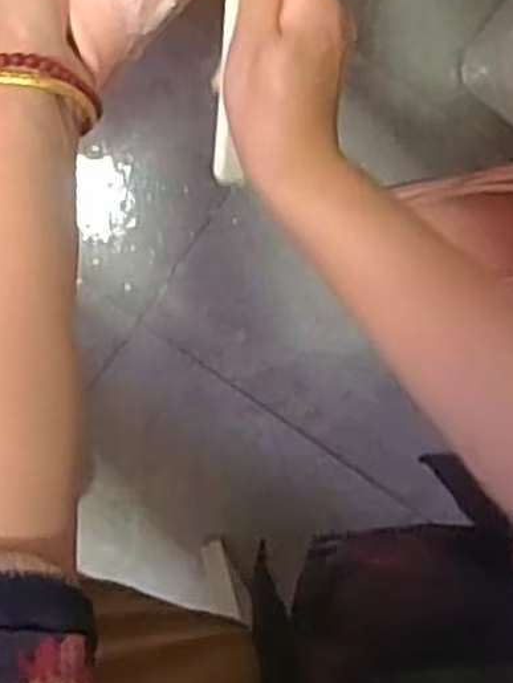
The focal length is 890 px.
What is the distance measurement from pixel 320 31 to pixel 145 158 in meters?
0.420

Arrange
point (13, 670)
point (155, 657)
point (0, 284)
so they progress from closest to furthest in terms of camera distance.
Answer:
point (13, 670), point (0, 284), point (155, 657)

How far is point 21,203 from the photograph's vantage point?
1.082 feet

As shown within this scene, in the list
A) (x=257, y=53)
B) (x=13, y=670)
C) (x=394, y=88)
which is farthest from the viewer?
(x=394, y=88)

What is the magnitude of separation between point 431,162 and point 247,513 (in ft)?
1.192

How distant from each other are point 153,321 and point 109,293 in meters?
0.047

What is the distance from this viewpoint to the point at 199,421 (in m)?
0.846

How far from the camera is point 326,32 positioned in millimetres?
372

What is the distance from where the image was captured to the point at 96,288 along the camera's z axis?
0.803 meters

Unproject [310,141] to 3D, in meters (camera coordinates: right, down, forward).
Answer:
(0.024, -0.087, 0.385)

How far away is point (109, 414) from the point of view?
2.713ft

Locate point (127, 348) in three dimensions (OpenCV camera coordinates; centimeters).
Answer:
(-11.7, 0.6, 81.4)

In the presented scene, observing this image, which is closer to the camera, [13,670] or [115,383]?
[13,670]

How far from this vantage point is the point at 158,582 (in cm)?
86.3

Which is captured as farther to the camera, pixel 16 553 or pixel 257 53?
pixel 257 53

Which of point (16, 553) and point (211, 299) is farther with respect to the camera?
point (211, 299)

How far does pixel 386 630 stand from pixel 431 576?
40 mm

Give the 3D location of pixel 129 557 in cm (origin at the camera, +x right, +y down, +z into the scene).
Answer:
(-11.9, 19.8, 85.4)

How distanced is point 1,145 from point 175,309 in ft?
1.587

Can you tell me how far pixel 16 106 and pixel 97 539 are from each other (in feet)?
1.890

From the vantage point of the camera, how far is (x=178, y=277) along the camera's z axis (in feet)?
2.636

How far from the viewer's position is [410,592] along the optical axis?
0.551m

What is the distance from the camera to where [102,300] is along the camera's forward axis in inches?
31.68
